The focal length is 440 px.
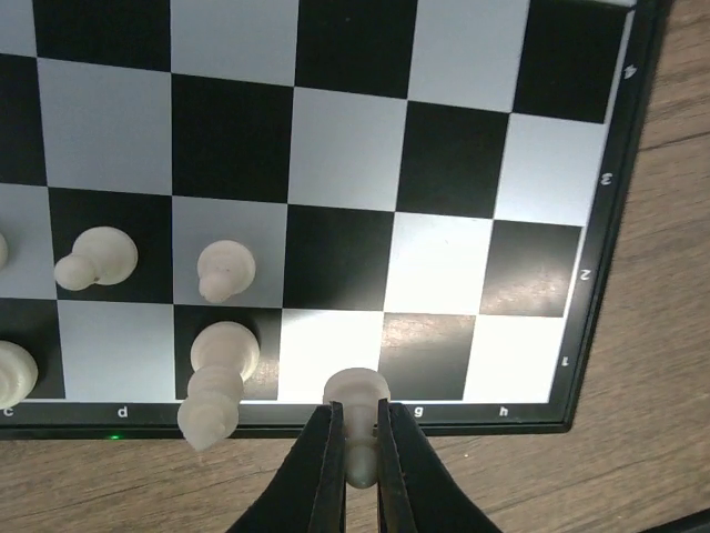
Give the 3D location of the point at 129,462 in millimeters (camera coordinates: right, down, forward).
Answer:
(-84, 70, 157)

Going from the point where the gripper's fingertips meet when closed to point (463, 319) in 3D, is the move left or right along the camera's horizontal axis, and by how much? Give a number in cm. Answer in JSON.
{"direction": "right", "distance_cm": 3.3}

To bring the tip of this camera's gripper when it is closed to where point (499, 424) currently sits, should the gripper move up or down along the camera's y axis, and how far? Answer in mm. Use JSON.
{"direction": "down", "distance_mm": 21}

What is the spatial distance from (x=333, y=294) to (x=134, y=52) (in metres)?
0.083

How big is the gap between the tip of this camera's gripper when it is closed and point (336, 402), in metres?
0.010

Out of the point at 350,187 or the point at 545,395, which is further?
the point at 545,395

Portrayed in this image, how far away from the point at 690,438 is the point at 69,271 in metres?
0.246

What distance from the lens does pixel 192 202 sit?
12.0cm

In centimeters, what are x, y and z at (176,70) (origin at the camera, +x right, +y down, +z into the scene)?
(-4.7, -5.2, 11.1)

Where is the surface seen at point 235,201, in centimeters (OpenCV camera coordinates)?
(-3.5, -1.9, 12.2)

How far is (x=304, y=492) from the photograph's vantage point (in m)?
0.057

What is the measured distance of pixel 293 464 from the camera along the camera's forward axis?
65 mm

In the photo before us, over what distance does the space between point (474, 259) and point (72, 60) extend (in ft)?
0.401

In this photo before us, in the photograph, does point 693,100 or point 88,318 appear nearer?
point 88,318

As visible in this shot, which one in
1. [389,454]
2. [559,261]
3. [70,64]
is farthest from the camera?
[559,261]

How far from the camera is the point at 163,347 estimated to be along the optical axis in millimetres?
130

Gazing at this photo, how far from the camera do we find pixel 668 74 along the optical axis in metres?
0.148

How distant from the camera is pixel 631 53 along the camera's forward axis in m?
0.128

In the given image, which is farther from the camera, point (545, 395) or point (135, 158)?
point (545, 395)

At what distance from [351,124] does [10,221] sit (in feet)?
0.313

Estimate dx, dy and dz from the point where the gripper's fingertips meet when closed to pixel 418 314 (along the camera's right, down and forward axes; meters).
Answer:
(0.018, -0.020, 0.044)

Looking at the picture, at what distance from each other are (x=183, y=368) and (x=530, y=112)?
0.130m

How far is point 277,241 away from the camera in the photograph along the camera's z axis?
126mm

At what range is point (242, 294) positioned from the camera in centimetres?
12.9

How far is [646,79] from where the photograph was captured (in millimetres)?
131

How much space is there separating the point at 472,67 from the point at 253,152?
0.216 feet

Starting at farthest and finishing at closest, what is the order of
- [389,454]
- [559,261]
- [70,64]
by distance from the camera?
[559,261]
[70,64]
[389,454]
